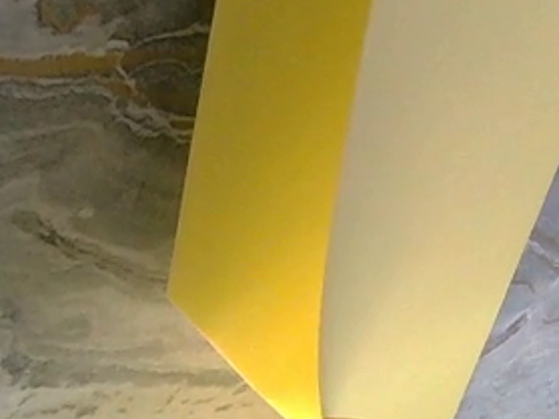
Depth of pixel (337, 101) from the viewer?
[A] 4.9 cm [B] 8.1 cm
[B] 8.1 cm
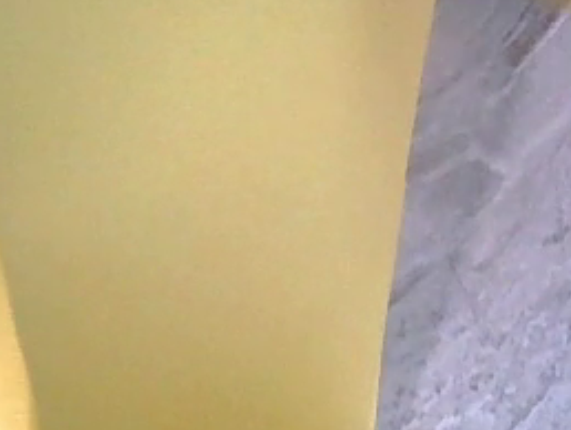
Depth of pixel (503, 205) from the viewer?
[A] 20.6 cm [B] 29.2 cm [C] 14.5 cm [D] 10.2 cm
[D] 10.2 cm
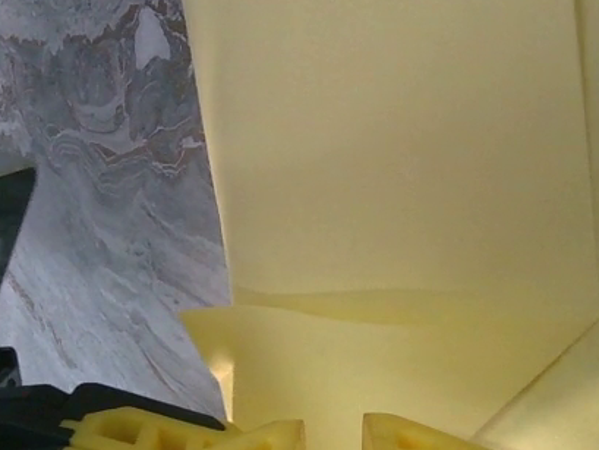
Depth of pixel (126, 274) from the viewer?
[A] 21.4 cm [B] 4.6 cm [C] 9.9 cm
[A] 21.4 cm
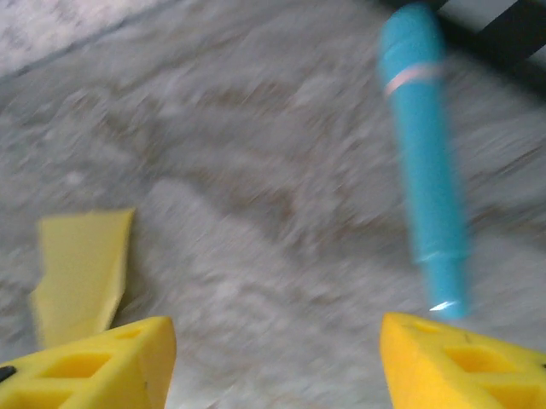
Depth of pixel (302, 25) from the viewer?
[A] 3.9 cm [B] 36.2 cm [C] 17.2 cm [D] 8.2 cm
[B] 36.2 cm
